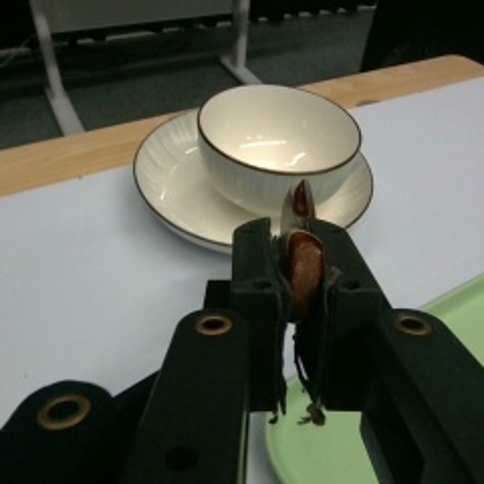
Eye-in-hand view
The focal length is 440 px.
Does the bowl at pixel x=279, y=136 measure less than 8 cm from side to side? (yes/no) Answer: no
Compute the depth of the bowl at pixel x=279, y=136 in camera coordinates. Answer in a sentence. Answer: From where the picture was taken, the bowl at pixel x=279, y=136 is about 34.4 cm away.
